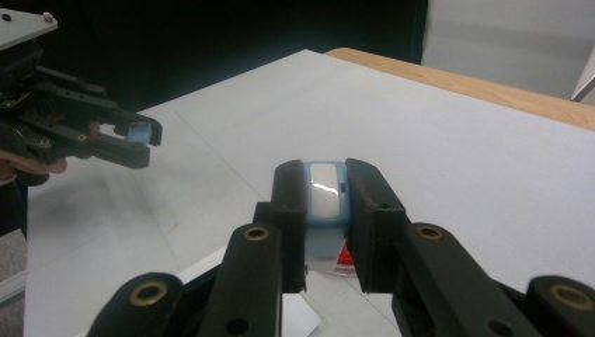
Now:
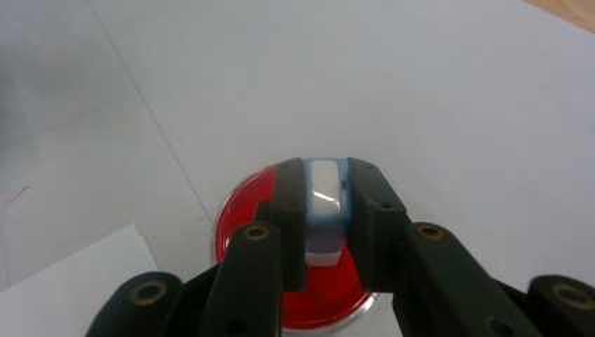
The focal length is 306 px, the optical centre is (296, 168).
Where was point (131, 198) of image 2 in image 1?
[241, 223]
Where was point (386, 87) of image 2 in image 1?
[385, 150]
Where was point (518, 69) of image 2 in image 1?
[465, 131]
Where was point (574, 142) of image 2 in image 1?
[505, 165]
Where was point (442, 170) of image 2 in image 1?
[426, 188]
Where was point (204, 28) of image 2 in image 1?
[265, 132]
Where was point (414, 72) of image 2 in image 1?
[401, 140]
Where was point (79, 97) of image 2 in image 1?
[196, 176]
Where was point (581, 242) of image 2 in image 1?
[516, 214]
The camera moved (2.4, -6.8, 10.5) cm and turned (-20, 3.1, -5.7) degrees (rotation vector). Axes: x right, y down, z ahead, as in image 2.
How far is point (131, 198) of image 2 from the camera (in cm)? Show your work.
Match in image 1: (241, 223)
Lens distortion: small
Corrected for the turn = (241, 223) rotated by (20, -3.1, 5.7) degrees = (224, 109)
Shift in x = 224 - 131 = 93 px
Pixels from centre = 224 - 296 = -72 px
Depth = (focal length * move right - pixels from centre * move ahead) / shift = (306 * 2.4 - (-72) * 10.5) / 93 = (734.4 - (-756)) / 93 = 1490.4 / 93 = 16.0 cm
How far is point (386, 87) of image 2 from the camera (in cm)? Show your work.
Match in image 1: (385, 150)
Lens distortion: small
Corrected for the turn = (385, 150) rotated by (20, -3.1, 5.7) degrees = (381, 46)
Shift in y = 46 - 87 = -41 px
Pixels from centre = 46 - 168 = -122 px
Depth = (focal length * move down - pixels from centre * move ahead) / shift = (306 * (-6.8) - (-122) * 10.5) / (-41) = (-2080.8 - (-1281)) / (-41) = -799.8 / (-41) = 19.5 cm
